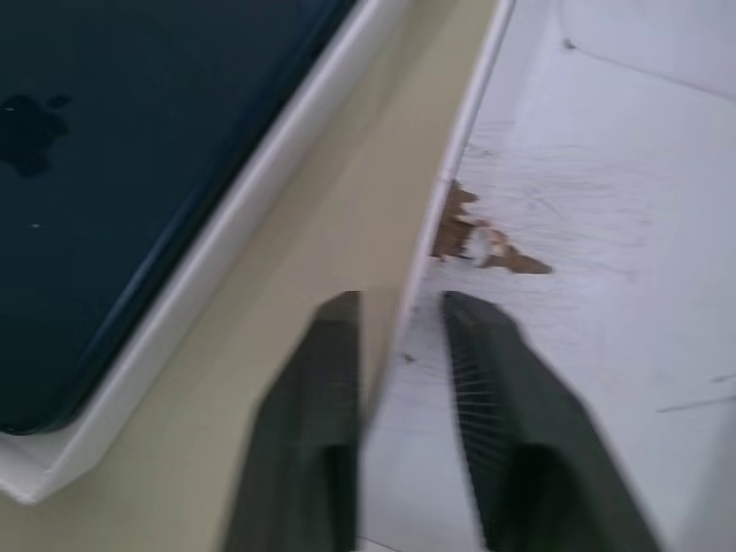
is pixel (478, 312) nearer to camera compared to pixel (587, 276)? Yes
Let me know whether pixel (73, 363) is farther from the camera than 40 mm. Yes
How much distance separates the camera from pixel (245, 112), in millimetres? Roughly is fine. 97 mm or so.
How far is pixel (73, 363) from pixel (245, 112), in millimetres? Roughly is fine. Roughly 62 mm.
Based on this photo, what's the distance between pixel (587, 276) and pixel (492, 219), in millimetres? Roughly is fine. roughly 30 mm
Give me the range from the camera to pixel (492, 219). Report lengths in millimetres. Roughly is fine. Close to 123 mm.
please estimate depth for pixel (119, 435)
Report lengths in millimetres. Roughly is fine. Depth: 109 mm.
